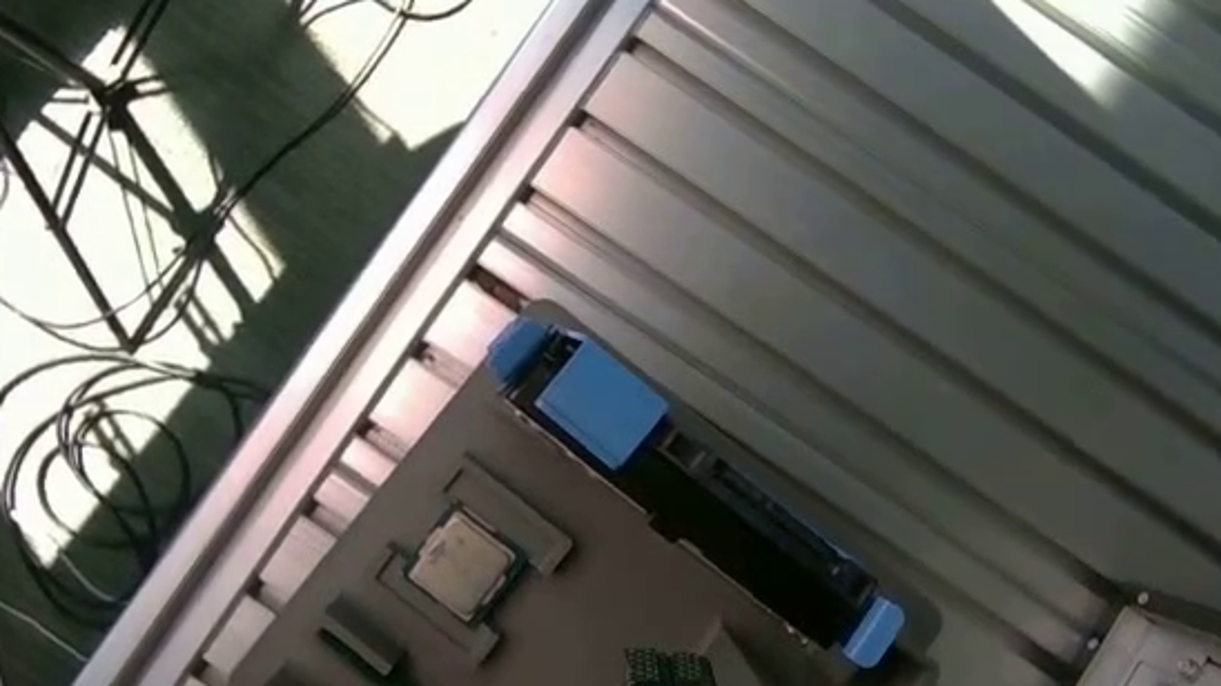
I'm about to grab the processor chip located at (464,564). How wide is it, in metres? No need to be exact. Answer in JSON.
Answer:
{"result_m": 0.03}
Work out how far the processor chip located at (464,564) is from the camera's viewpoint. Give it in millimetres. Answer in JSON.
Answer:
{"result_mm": 346}
